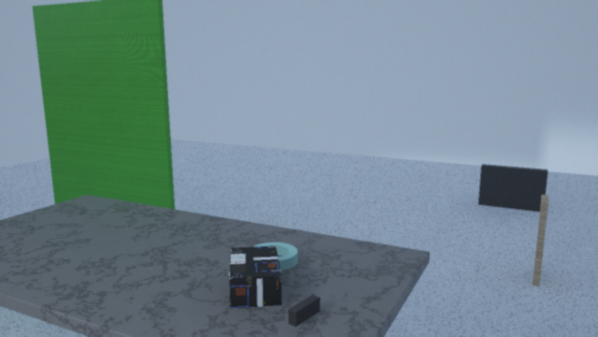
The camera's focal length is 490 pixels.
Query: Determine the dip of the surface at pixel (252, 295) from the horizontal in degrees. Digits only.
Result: 90
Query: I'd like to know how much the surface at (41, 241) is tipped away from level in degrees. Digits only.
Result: 0
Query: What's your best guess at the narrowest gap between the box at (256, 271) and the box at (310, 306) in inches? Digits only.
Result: 2
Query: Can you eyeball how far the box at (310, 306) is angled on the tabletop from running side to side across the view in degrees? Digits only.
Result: 51
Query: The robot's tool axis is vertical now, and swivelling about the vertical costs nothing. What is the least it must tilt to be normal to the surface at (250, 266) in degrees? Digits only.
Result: 0
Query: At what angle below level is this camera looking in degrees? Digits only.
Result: 12
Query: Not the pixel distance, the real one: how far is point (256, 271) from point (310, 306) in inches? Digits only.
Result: 5
